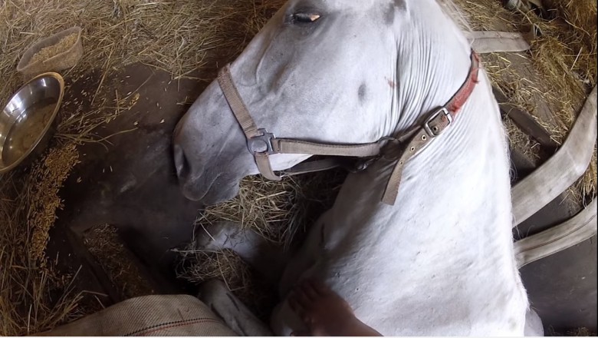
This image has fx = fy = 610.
delta depth the point at [221, 233] vs the point at [244, 80], in feet? Just the number. 1.0
So how far away from us is the red strap at [465, 87] in this picture, in feet? Just the number. 4.7
Work out how far the point at [504, 93] is from the camera's viewpoint. [feet] Just the number. 5.6
Estimate the distance between the camera and the point at [285, 260]. [feet] Just the number. 5.5
